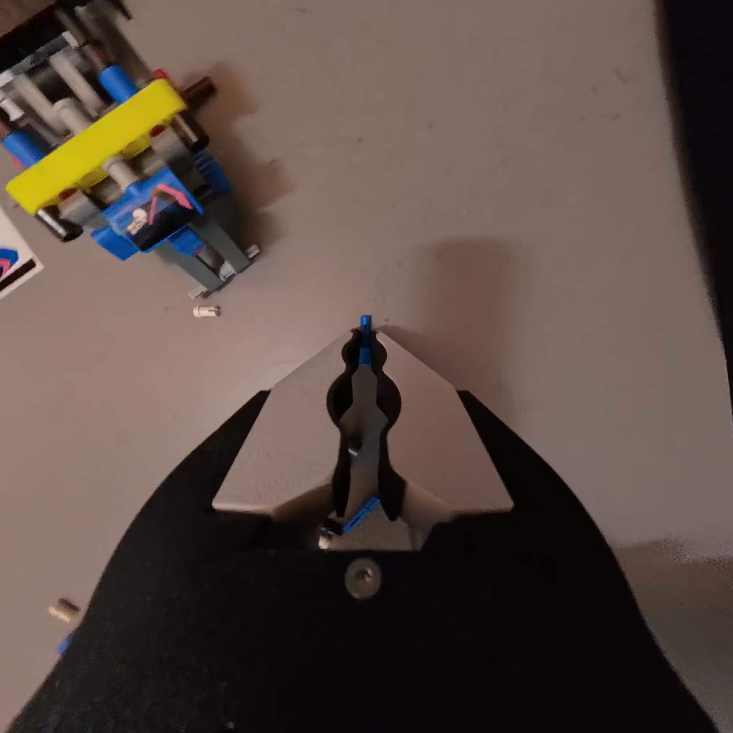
(1) Estimate, in the real 3D scene, the distance from the surface at 56,645 to the surface at 5,307.
Solution: roughly 178 millimeters
(2) Is the surface at 414,339 nearer than 260 millimeters to the camera or not? Answer yes or no.
Solution: yes
(3) From where this photo was taken, how far away is the surface at 5,307?
Solution: Roughly 152 millimeters from the viewpoint.
(4) Quick one: depth of the surface at 579,640?
Solution: Its depth is about 44 millimeters.
